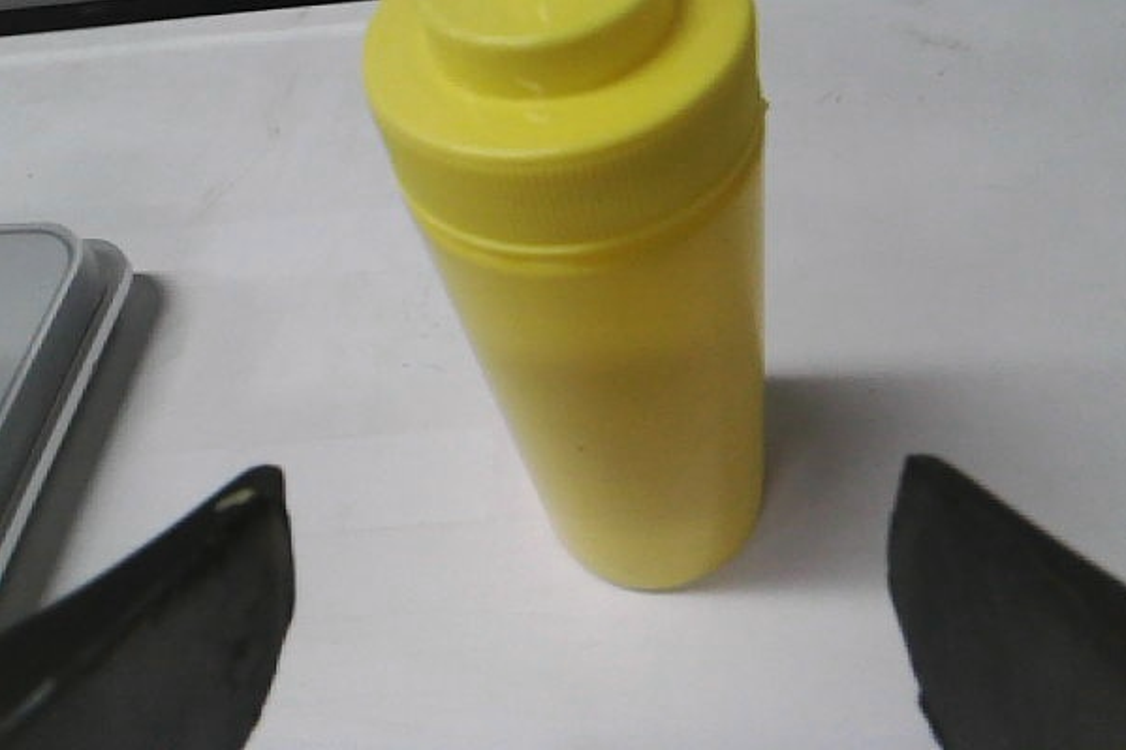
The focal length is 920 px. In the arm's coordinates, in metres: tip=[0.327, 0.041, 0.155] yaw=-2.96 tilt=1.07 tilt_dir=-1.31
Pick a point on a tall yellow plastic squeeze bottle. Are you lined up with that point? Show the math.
Tall yellow plastic squeeze bottle: at (563, 59)
Where the gripper would land if it went straight down: below the image
Error right in the image ≈ -0.001 m
Error up in the image ≈ 0.054 m
Image right, in the arm's axes = (cos(yaw), sin(yaw)) = (cos(-2.96), sin(-2.96)) = (-0.984, -0.181)
Image up, in the arm's axes = (-sin(yaw), cos(yaw)) = (0.181, -0.984)
Move = error right × image right + error up × image up = -0.001 × (-0.984, -0.181) + 0.054 × (0.181, -0.984) = (0.011, -0.053) m
Goal = tip + move = (0.327, 0.041) + (0.011, -0.053) = (0.338, -0.012) m
Distance to move = √(0.011² + (-0.053)²) = 0.054 m
Lined up (within 0.02 m)? 0.054 ≥ 0.02, so no
